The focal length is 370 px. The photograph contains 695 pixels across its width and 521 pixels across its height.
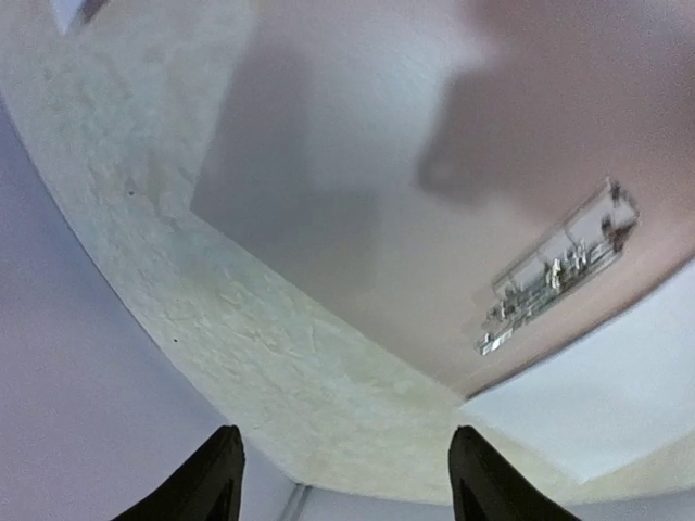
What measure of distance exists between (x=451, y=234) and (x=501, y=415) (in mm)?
183

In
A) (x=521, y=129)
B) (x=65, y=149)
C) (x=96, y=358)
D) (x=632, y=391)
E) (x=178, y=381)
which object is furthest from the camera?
(x=178, y=381)

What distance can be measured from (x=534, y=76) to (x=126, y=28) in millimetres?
259

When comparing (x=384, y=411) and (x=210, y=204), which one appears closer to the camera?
(x=210, y=204)

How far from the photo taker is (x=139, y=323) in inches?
18.49

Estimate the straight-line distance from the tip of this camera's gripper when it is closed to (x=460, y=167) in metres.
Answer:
0.14

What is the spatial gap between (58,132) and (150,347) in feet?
1.05

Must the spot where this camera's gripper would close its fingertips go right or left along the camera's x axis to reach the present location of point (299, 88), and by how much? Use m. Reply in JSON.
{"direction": "left", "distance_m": 0.025}

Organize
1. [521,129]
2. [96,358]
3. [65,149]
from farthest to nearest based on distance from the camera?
[96,358] > [65,149] > [521,129]

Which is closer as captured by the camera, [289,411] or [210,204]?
[210,204]

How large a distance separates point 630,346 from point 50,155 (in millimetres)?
565

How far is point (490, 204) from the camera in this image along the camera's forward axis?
7.35 inches

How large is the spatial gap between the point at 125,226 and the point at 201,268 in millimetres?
101

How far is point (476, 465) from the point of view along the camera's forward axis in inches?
2.85

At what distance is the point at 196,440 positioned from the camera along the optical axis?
1.651ft

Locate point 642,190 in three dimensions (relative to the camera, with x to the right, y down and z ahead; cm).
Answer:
(15.4, -3.4, 14.7)

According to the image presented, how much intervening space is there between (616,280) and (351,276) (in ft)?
0.57

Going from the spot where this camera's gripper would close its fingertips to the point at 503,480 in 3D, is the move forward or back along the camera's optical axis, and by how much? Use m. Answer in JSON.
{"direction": "back", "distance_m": 0.030}

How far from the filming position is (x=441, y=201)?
197 mm

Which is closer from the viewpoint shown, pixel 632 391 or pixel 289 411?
pixel 632 391

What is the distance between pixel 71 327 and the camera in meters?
0.38

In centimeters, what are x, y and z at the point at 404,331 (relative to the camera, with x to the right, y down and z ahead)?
(4.4, 5.6, 26.6)

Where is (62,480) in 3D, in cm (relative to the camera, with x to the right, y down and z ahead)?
(-36.1, 28.8, 31.6)

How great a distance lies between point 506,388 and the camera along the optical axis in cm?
25.8

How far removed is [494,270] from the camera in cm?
20.9

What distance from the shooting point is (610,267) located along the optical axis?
0.18 m

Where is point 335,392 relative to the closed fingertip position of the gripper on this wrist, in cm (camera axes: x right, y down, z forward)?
(-1.0, 8.5, 26.2)
